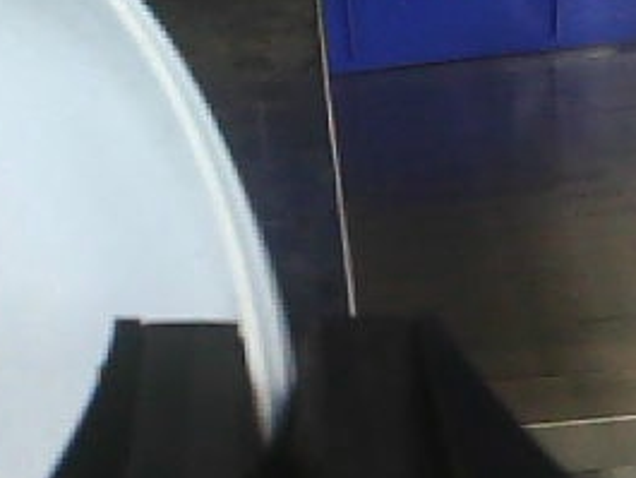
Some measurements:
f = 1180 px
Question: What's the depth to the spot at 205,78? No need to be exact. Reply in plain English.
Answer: I'd estimate 49cm.

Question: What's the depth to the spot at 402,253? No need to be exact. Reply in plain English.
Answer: I'd estimate 102cm.

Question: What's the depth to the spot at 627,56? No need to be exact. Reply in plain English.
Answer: I'd estimate 118cm.

